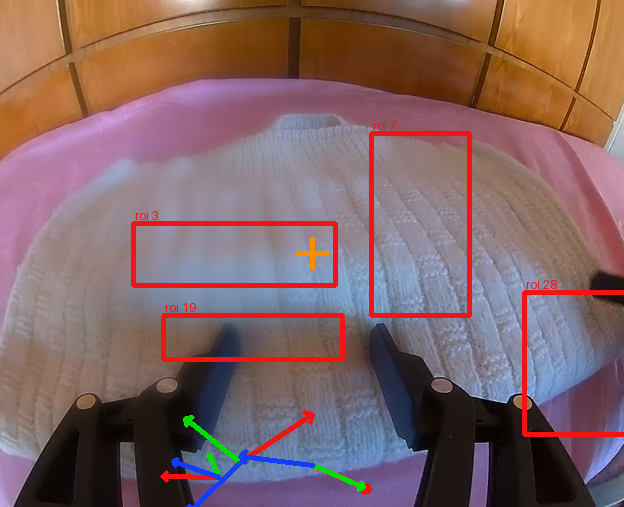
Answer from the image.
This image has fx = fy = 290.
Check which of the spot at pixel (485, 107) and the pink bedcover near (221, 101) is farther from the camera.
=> the spot at pixel (485, 107)
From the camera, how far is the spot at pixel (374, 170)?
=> 0.213 meters
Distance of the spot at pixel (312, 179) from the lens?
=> 0.204 meters
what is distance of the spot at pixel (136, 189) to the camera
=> 0.199 meters
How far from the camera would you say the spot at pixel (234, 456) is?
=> 0.099 meters
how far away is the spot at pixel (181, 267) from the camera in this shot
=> 0.151 meters
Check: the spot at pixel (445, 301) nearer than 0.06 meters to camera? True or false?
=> false
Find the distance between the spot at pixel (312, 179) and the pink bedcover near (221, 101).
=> 0.227 meters
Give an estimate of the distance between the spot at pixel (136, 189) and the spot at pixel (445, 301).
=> 0.234 meters
